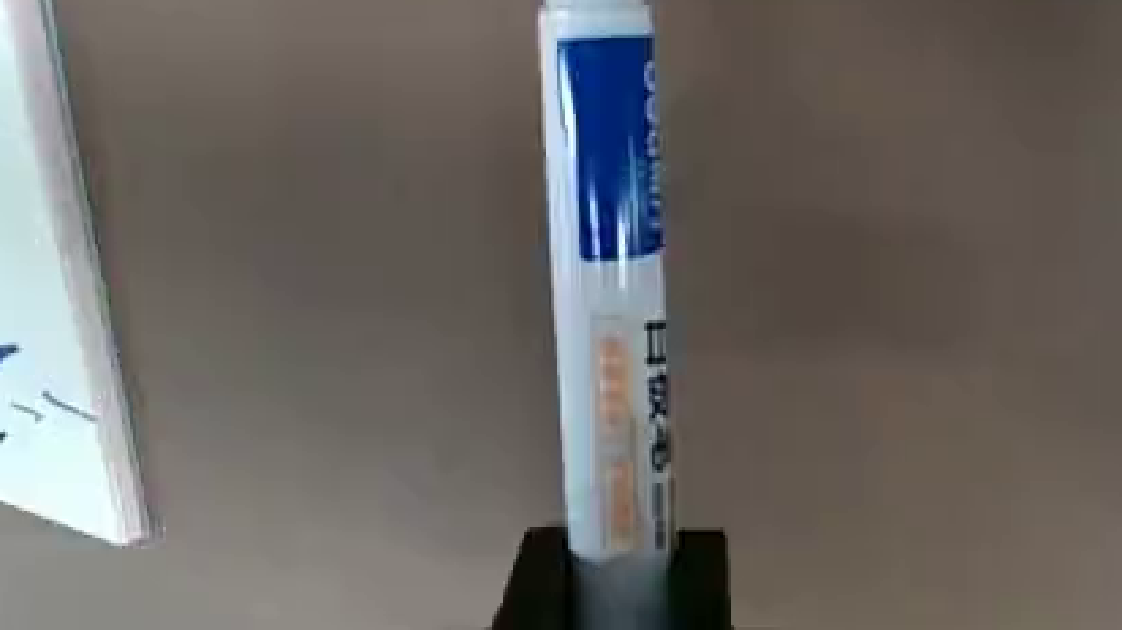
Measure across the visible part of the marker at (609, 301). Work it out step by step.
True span ≈ 1.4 cm
Edges: (556, 304), (664, 298)
Apparent span = √((664 − 556)² + (304 − 298)²) = 108 px
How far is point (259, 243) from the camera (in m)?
0.28
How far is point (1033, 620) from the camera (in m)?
0.24
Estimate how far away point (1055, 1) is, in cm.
18.0
